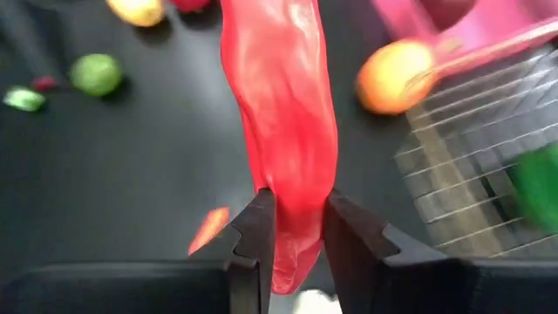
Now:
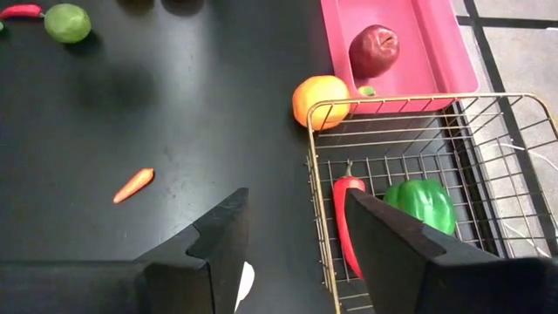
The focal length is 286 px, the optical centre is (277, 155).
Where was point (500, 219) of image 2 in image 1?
out of view
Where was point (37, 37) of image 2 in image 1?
[72, 98]
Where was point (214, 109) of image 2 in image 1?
hidden
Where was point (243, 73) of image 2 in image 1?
hidden
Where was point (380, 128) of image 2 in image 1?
[475, 87]
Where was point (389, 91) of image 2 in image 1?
[471, 38]
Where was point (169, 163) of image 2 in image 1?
[238, 196]
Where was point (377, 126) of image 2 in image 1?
[470, 86]
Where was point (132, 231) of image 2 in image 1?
hidden
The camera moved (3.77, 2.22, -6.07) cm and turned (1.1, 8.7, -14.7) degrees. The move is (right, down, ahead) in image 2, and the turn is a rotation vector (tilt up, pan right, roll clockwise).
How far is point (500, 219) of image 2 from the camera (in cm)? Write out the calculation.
In image 1: out of view, so can't triangulate
Estimated depth: about 38.3 cm
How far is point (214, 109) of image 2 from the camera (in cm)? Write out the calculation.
In image 1: hidden, so can't triangulate
Estimated depth: about 39.9 cm
